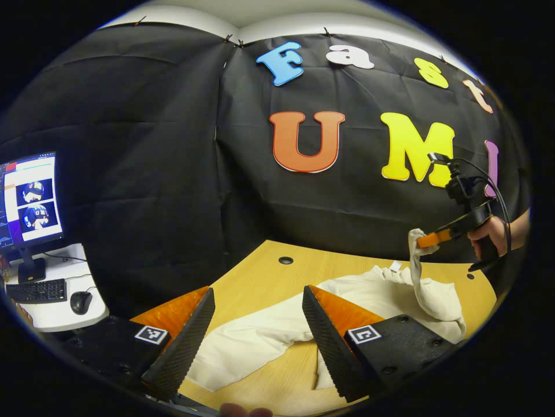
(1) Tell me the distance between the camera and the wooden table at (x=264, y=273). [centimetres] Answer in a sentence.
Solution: From where the picture was taken, the wooden table at (x=264, y=273) is about 51.3 centimetres away.
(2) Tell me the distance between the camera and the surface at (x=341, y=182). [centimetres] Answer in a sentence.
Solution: From where the picture was taken, the surface at (x=341, y=182) is about 67.3 centimetres away.
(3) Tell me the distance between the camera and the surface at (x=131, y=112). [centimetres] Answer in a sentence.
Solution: From where the picture was taken, the surface at (x=131, y=112) is about 44.7 centimetres away.
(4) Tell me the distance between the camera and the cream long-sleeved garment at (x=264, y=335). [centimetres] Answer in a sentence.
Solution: From where the picture was taken, the cream long-sleeved garment at (x=264, y=335) is about 26.6 centimetres away.
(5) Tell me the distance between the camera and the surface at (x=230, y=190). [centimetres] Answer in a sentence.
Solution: From where the picture was taken, the surface at (x=230, y=190) is about 83.1 centimetres away.
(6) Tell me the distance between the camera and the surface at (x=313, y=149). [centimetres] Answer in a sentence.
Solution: From where the picture was taken, the surface at (x=313, y=149) is about 70.0 centimetres away.
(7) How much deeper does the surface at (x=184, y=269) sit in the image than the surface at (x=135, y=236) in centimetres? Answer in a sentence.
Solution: The front-to-back separation from the surface at (x=135, y=236) back to the surface at (x=184, y=269) is 16.5 centimetres.
